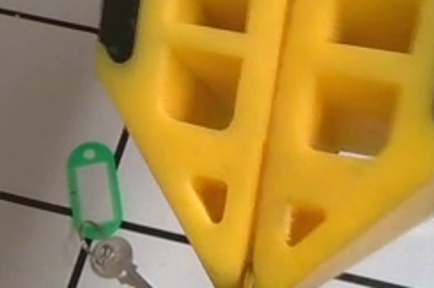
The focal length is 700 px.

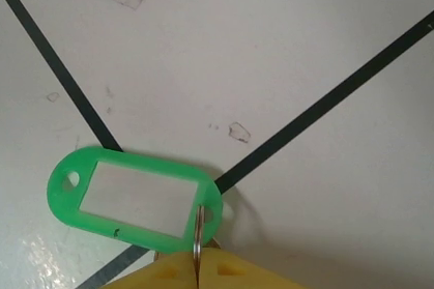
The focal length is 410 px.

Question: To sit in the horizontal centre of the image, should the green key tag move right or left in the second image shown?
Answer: right

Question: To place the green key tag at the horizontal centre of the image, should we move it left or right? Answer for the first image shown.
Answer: right

